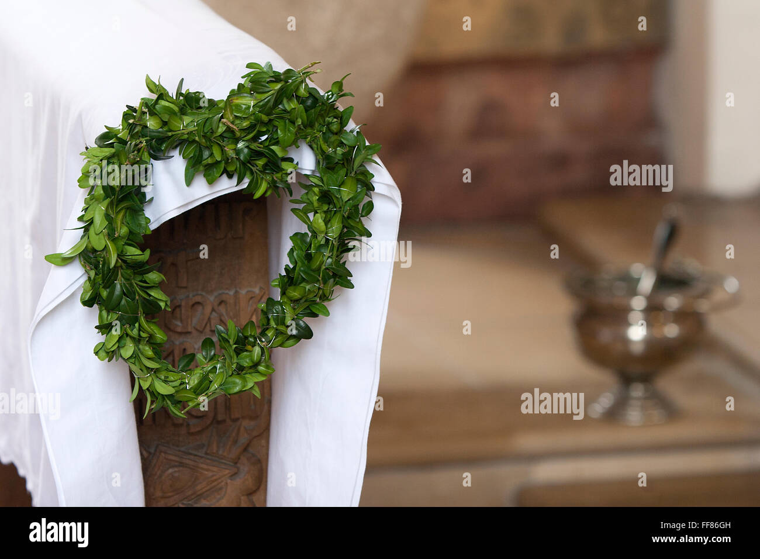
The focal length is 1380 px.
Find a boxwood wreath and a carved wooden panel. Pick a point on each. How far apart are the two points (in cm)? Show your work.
Boxwood wreath: at (266, 172), depth ≈ 109.3 cm
Carved wooden panel: at (199, 304), depth ≈ 117.2 cm
Gap in the image plane ≈ 12.4 cm
Depth gap = 117.2 - 109.3 = 7.9 cm
Distance = sqrt(gap in the image plane^2 + depth gap^2) = sqrt(12.4^2 + 7.9^2) = 14.7 cm
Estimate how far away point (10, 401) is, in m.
1.288
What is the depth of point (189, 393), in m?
1.100
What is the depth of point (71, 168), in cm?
113.5
